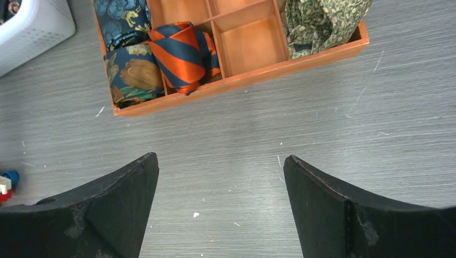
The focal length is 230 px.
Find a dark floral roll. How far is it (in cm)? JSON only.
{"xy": [122, 14], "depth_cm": 30.4}
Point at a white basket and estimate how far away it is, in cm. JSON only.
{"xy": [40, 26], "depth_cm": 33.9}
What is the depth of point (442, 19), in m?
0.283
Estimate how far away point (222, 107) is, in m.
0.350
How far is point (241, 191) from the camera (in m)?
0.344
